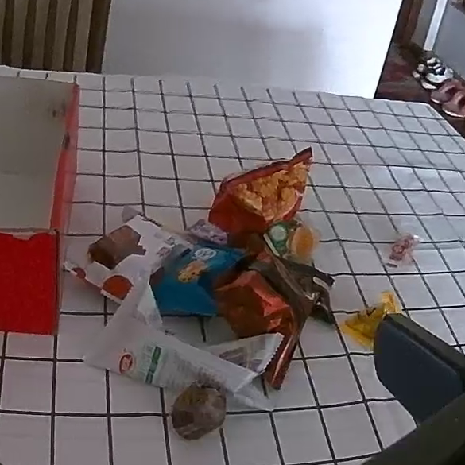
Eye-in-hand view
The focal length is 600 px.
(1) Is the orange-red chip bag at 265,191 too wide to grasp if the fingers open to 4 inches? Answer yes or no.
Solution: no
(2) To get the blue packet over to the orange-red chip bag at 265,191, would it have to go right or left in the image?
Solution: right
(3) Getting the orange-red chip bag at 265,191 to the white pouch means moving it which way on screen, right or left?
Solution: left
